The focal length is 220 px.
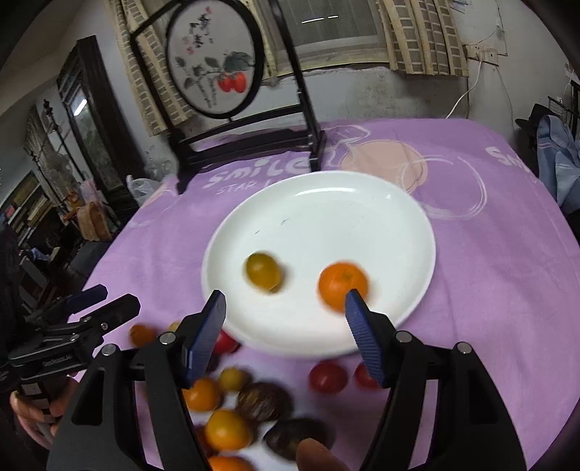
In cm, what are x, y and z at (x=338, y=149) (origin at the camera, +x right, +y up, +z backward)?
(10.2, 17.3, -41.1)

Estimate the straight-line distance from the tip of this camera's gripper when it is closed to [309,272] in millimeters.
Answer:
111

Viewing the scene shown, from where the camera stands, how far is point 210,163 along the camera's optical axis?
514mm

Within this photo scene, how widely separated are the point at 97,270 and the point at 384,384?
0.56m

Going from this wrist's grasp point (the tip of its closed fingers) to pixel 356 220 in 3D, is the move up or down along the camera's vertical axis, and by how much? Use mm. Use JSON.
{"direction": "up", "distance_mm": 56}

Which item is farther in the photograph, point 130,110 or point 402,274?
point 130,110

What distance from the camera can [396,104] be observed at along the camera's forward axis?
0.79 meters

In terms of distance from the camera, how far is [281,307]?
0.706 feet

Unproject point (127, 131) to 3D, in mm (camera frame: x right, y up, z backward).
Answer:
(-1145, 757, -1161)

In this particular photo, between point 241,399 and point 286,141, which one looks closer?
point 241,399

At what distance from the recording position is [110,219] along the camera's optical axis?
60.13 inches

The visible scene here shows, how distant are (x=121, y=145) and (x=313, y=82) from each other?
1.28 meters

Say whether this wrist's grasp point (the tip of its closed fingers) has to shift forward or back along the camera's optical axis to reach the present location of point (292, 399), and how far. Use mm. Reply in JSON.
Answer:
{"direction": "forward", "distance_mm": 24}

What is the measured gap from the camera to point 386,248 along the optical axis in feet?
0.75

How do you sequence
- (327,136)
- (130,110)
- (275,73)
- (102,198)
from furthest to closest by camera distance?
1. (102,198)
2. (130,110)
3. (275,73)
4. (327,136)

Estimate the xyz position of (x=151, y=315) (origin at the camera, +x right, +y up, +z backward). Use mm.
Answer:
(-190, -110, -256)

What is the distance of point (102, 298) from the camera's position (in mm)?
181

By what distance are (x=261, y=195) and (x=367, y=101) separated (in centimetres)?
84.6

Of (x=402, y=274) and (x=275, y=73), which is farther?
(x=275, y=73)

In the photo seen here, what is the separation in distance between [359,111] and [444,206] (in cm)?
84.6

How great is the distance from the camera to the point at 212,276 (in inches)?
9.43

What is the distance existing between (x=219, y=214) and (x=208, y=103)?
0.27m

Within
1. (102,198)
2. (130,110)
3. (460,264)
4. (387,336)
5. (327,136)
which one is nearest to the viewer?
(387,336)

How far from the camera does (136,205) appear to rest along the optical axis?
4.567ft

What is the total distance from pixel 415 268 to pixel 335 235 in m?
0.10

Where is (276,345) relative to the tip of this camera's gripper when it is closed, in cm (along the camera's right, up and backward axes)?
(-1.0, -5.3, -3.8)

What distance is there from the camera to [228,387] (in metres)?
0.16
